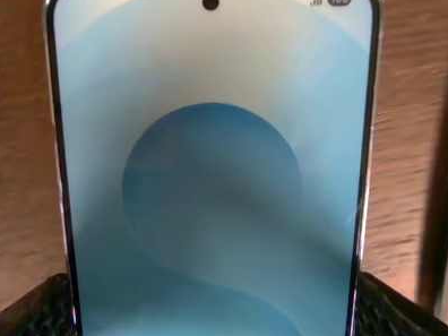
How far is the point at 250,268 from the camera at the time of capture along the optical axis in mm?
87

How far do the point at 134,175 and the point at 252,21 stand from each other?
0.134ft

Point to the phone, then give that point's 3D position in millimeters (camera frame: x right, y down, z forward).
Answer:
(214, 163), at (-2, -1, 80)

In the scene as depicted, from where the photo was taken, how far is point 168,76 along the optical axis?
0.075m

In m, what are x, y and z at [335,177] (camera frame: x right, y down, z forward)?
(0.025, 0.002, 0.082)

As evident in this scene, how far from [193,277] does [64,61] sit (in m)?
0.055

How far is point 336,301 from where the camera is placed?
9.0 cm

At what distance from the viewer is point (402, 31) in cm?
8.8

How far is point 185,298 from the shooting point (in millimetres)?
88

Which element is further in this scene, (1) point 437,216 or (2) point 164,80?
(1) point 437,216

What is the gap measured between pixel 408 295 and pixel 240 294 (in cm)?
5.1

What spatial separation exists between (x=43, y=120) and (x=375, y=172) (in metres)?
0.084

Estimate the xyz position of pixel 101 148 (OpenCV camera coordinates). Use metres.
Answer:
(-0.026, -0.004, 0.078)

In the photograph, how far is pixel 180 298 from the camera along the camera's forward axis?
0.288 feet

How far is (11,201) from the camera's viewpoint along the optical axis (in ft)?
0.302

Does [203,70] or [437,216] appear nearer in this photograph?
[203,70]

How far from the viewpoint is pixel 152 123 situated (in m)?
0.078
